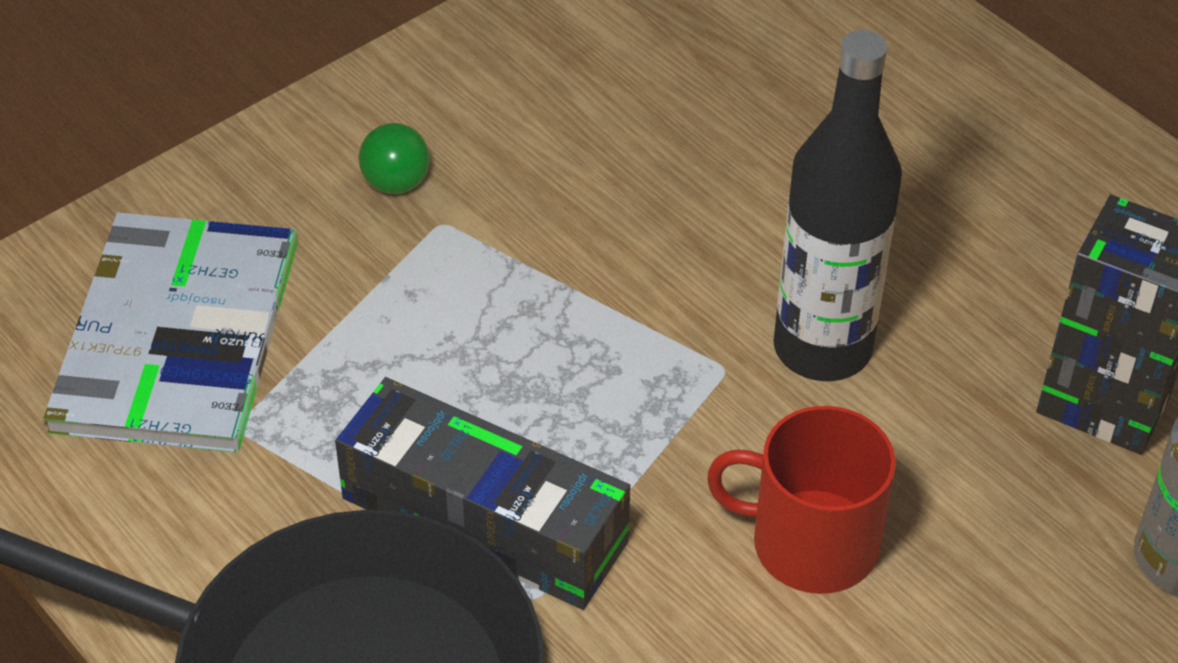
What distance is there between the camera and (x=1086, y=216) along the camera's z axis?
175.0 cm

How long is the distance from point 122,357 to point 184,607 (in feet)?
0.831

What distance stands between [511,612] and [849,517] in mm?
235

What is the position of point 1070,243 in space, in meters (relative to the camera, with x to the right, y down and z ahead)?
(0.381, -0.070, 1.730)

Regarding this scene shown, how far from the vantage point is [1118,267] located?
4.847 ft

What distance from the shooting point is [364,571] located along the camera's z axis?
59.52 inches

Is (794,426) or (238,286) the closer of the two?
(794,426)

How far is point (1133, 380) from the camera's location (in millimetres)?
1543

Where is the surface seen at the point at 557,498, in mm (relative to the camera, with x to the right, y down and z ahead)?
(-21, 113, 1477)

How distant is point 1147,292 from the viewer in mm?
1478

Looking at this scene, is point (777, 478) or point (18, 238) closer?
point (777, 478)

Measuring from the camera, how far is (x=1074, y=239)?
173.3 centimetres

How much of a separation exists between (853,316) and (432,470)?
330 mm

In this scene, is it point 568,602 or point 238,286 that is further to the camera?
point 238,286

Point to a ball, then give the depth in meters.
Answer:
[394,158], 1.718 meters

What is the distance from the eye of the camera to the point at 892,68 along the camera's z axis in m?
1.862

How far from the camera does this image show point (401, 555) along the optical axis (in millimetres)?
1506

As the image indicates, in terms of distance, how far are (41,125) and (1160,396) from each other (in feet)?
5.622
